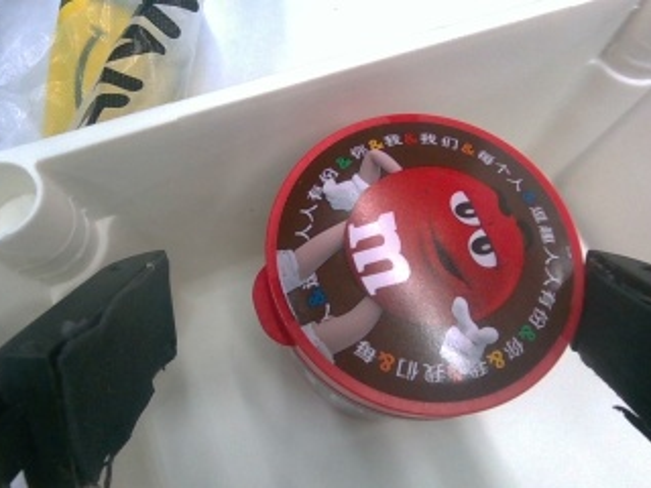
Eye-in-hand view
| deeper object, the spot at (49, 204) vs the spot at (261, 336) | spot at (261, 336) |
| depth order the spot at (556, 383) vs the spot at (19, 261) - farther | spot at (556, 383) |
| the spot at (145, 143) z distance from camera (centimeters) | 9 |
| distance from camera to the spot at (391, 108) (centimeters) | 12 |
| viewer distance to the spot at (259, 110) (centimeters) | 10 |
